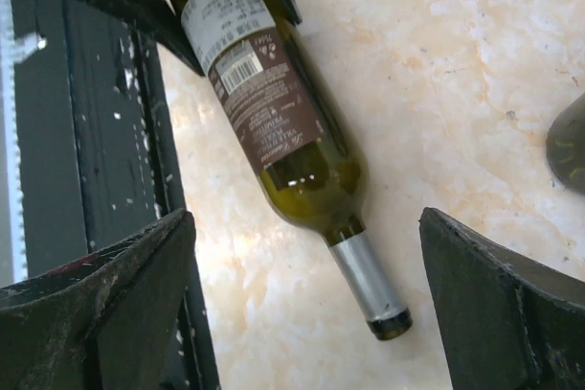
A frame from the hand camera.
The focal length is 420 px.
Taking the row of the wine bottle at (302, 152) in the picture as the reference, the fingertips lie below it.
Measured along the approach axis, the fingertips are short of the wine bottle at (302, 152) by 89 mm.
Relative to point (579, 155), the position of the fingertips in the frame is lower.
